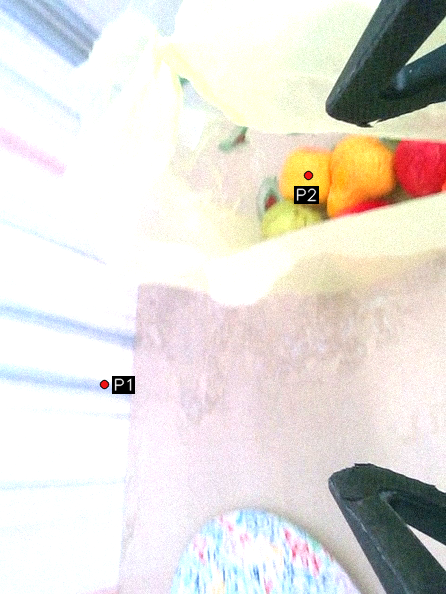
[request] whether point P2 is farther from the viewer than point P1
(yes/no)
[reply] No.
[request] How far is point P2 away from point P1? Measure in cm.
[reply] Approximately 40.6 cm.
